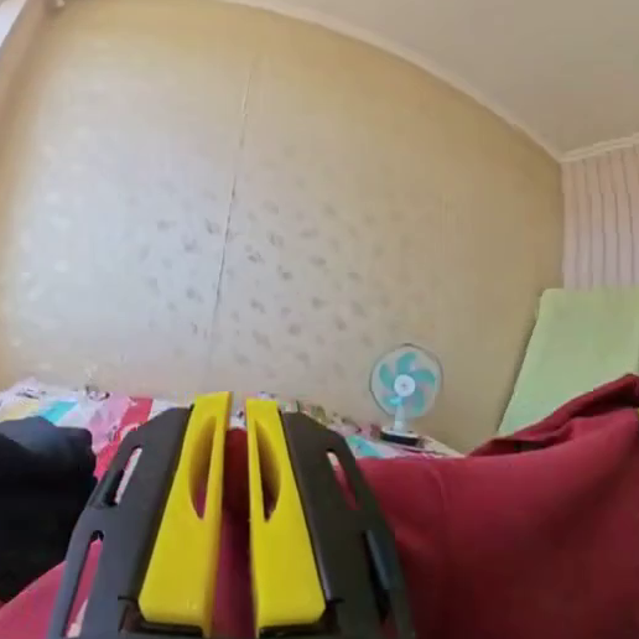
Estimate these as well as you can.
Question: Could you estimate how far the spot at pixel x=24, y=196 is from the camera? Tell me briefly.
Answer: I'd say 164 cm.

Question: Could you estimate how far the spot at pixel x=97, y=384 is from the camera? Tell me briefly.
Answer: I'd say 182 cm.

Question: Could you estimate how far the spot at pixel x=486, y=394 is from the camera? Tell me briefly.
Answer: I'd say 269 cm.

Question: Could you estimate how far the spot at pixel x=502, y=311 is from the camera? Tell me briefly.
Answer: I'd say 270 cm.

